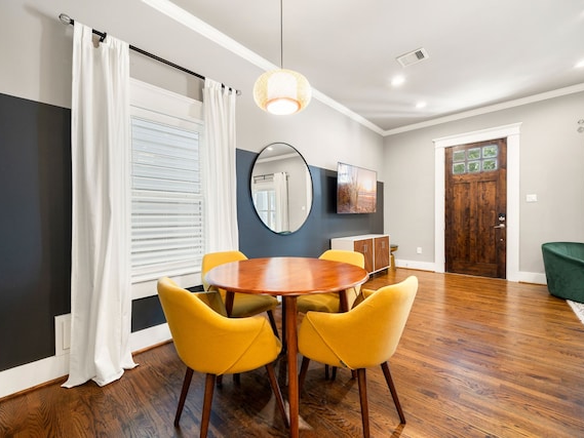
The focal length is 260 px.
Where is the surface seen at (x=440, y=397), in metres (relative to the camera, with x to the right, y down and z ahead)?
(0.91, 1.09, 1.62)

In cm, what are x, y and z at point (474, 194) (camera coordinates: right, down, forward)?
(327, -44, 479)

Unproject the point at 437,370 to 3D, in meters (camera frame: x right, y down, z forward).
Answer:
(1.04, 1.09, 1.91)

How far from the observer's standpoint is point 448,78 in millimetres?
3640

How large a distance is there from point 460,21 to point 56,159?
3658mm

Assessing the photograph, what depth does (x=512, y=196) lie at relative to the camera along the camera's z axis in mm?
4438

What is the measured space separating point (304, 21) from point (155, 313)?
302 centimetres

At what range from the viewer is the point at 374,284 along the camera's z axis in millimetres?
4195

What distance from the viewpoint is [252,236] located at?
3.01m

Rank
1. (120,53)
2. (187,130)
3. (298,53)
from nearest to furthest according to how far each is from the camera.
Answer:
(120,53) → (187,130) → (298,53)

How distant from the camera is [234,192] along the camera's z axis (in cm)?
263

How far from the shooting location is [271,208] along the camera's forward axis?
3.20 m

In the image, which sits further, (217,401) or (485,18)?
(485,18)

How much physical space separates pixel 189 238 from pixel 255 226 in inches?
31.1

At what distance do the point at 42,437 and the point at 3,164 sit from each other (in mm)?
1547

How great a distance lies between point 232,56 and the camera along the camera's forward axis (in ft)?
9.27

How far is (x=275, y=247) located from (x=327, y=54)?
2373 millimetres

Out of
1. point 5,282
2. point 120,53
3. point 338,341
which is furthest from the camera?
point 120,53

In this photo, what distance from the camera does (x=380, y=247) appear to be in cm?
466

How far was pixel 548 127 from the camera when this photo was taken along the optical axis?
4154mm

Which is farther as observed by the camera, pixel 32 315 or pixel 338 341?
pixel 32 315

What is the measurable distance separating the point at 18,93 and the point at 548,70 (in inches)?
216
